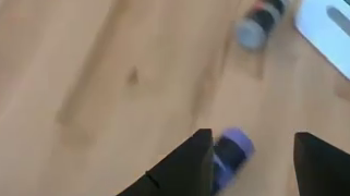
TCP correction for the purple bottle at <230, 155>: left 0.00 m; down 0.10 m
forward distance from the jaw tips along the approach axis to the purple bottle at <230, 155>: 0.17 m
